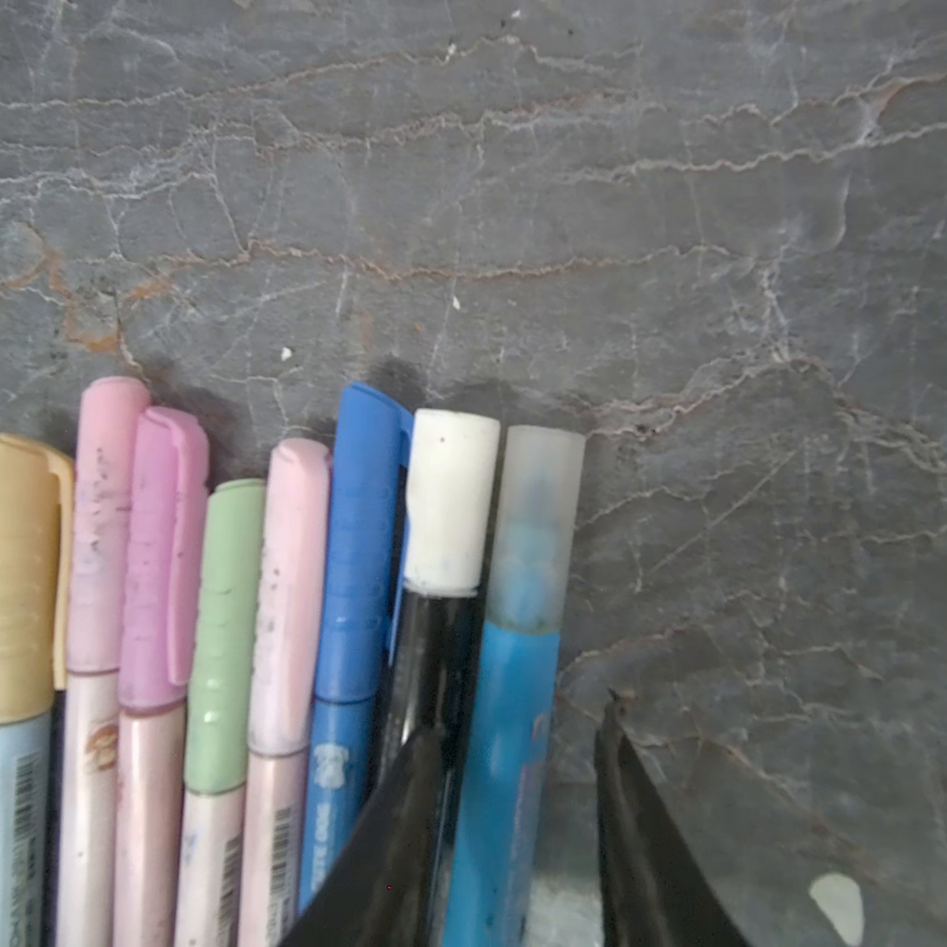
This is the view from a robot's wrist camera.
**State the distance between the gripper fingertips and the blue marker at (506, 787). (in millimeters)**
roughly 6 mm

